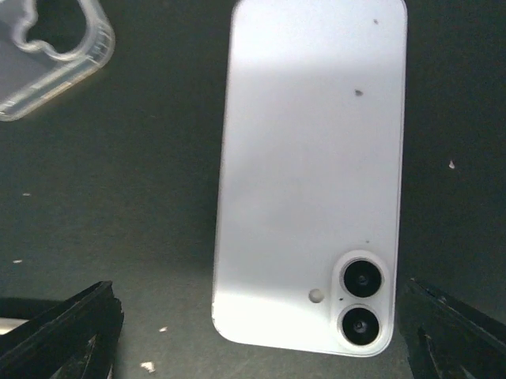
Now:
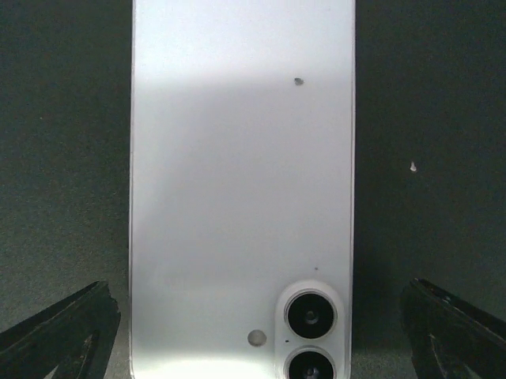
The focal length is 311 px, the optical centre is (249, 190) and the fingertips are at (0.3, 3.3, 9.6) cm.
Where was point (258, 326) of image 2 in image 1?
[318, 285]
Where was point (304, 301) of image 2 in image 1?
[357, 267]
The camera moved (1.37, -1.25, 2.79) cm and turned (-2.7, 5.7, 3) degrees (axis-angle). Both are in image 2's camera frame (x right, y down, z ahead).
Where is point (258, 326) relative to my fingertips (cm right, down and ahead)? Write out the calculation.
Match in image 1: (318, 285)
Lens distortion: small
With the camera's turn undone = (318, 285) rotated by (2.7, -5.7, -3) degrees = (290, 265)
Disparity in y = 265 − 326 = -61 px
Pixels from centre = 265 − 190 = 75 px
Depth = (focal length × move down − pixels from centre × move ahead) ÷ disparity = (311 × (-1.25) − 75 × 2.79) ÷ (-61) = (-388.75 − 209.25) ÷ (-61) = -598 ÷ (-61) = 9.8 cm
Right of the camera = (x − centre x) × depth ÷ focal length = (258 − 249) × 9.8 ÷ 311 = 0.3 cm
Down from the camera = (y − centre y) × depth ÷ focal length = (326 − 190) × 9.8 ÷ 311 = 4.3 cm
Offset = (right, down, depth) − fingertips = (0.3, 4.3, 9.8) − (0.3, 3.3, 9.6) = (0.0, 1.0, 0.2) cm
Between the fingers? maybe
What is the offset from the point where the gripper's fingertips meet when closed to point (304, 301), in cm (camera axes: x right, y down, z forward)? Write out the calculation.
Match in image 1: (357, 267)
Lens distortion: small
With the camera's turn undone = (357, 267) rotated by (2.7, -5.7, -3) degrees = (326, 245)
Disparity in y = 245 − 301 = -56 px
Pixels from centre = 245 − 190 = 55 px
Depth = (focal length × move down − pixels from centre × move ahead) ÷ disparity = (311 × (-1.25) − 55 × 2.79) ÷ (-56) = (-388.75 − 153.45) ÷ (-56) = -542.2 ÷ (-56) = 9.7 cm
Right of the camera = (x − centre x) × depth ÷ focal length = (304 − 249) × 9.7 ÷ 311 = 1.7 cm
Down from the camera = (y − centre y) × depth ÷ focal length = (301 − 190) × 9.7 ÷ 311 = 3.5 cm
Offset = (right, down, depth) − fingertips = (1.7, 3.5, 9.7) − (0.3, 3.3, 9.6) = (1.4, 0.2, 0.1) cm
Between the fingers? yes
